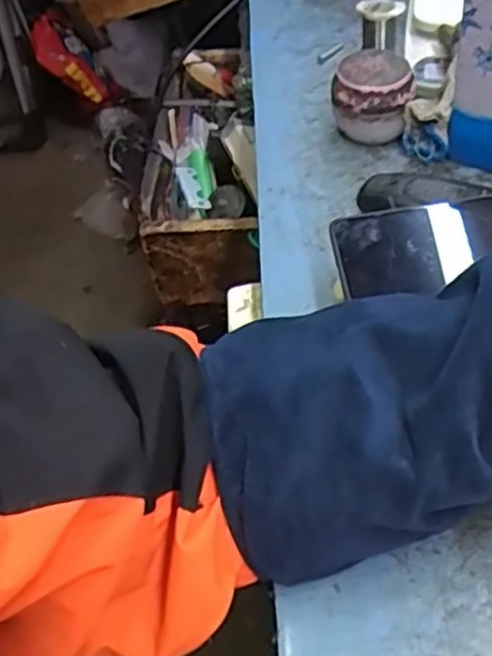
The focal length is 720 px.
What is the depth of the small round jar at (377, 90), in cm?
54.8
